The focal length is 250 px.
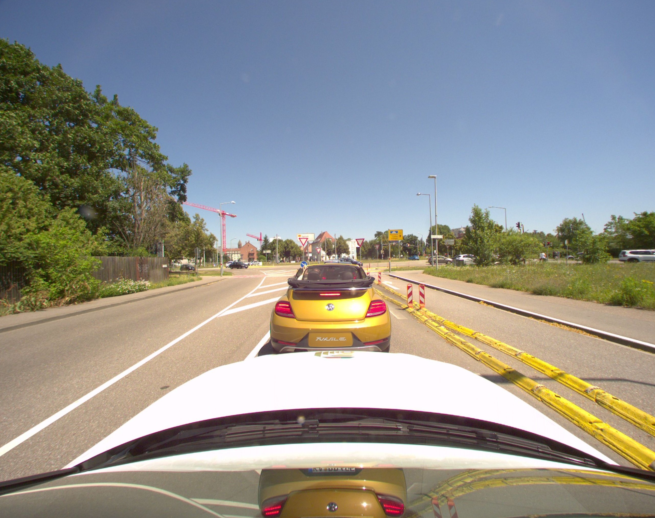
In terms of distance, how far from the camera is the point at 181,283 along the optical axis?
18.7m

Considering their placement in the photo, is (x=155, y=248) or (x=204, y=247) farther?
(x=204, y=247)

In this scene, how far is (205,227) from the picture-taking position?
38.2m

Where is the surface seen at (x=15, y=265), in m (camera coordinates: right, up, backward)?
(-11.19, -0.23, -9.04)

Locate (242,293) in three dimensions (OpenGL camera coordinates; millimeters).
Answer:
(-4122, -1674, -12079)

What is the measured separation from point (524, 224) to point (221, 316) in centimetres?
3765

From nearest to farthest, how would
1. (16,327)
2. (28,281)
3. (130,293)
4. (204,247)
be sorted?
(16,327) < (28,281) < (130,293) < (204,247)

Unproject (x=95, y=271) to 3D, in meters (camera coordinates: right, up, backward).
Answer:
(-10.09, -0.53, -10.93)

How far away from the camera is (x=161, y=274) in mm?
17754

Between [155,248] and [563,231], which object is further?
[563,231]

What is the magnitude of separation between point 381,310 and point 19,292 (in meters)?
13.3

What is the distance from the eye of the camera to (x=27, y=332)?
6.43 meters

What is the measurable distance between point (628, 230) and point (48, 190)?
76.7 metres

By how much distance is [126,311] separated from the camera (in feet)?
28.8

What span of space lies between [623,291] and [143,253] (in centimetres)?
2247

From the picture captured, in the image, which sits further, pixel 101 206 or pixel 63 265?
pixel 101 206

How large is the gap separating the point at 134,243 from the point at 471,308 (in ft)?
66.4

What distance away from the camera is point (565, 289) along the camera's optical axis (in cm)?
840

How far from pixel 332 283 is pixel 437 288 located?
9488 mm

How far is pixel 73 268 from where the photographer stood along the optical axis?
10201 mm

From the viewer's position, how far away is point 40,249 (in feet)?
36.3

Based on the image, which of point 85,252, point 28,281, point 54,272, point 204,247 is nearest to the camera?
point 28,281

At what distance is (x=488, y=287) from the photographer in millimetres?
10835
